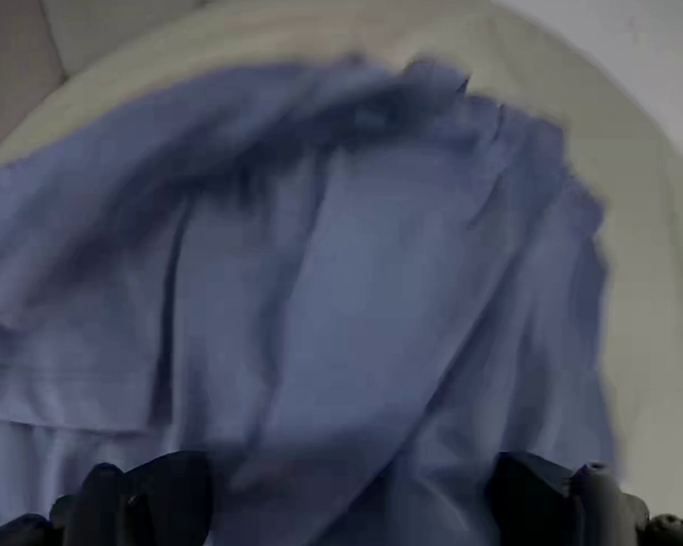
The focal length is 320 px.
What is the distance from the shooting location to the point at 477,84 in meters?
0.190

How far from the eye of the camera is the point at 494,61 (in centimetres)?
22.4

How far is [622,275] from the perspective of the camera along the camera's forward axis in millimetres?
139

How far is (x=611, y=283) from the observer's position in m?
0.138

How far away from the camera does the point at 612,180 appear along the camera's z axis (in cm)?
18.5

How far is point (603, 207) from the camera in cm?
16.2

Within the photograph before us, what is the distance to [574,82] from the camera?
0.278 meters

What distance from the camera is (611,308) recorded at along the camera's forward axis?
0.137 metres

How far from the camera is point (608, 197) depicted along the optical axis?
170 millimetres
